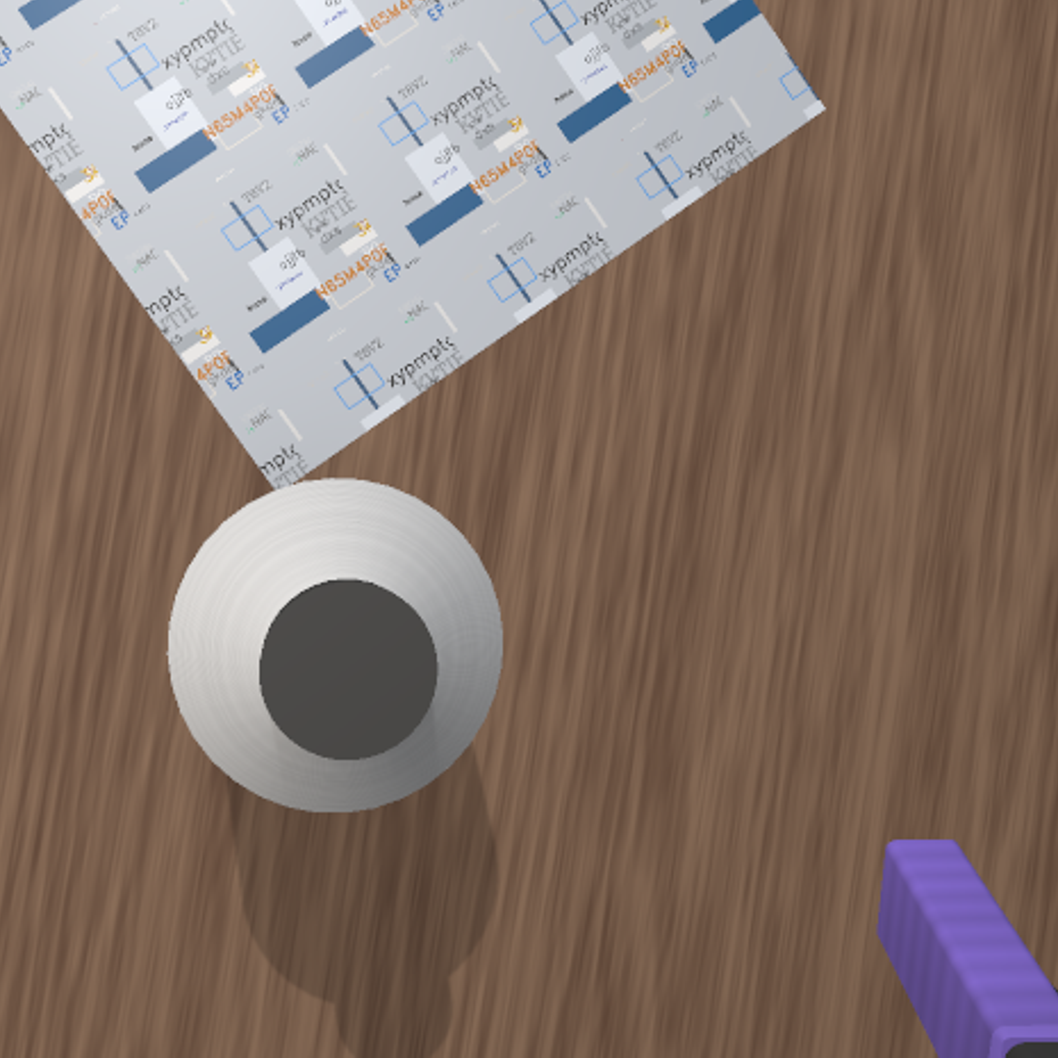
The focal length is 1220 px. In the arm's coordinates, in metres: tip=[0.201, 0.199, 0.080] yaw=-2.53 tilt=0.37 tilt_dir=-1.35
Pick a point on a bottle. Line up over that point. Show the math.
Bottle: at (335, 645)
Going straight down, the gripper lands at: (322, 710)
Offset right in the image ~ 0.002 m
Offset up in the image ~ 0.010 m
Image right, in the arm's axes = (cos(yaw), sin(yaw)) = (cos(-2.53), sin(-2.53)) = (-0.819, -0.574)
Image up, in the arm's axes = (-sin(yaw), cos(yaw)) = (0.574, -0.819)
Move = offset right * image right + offset up * image up = 0.002 * (-0.819, -0.574) + 0.010 * (0.574, -0.819) = (0.004, -0.009) m
Goal = tip + move = (0.201, 0.199) + (0.004, -0.009) = (0.205, 0.190) m
Length of the move = sqrt(0.004**2 + (-0.009)**2) = 0.010 m
Lined up before the move (within 0.02 m)? 0.010 < 0.02, so yes
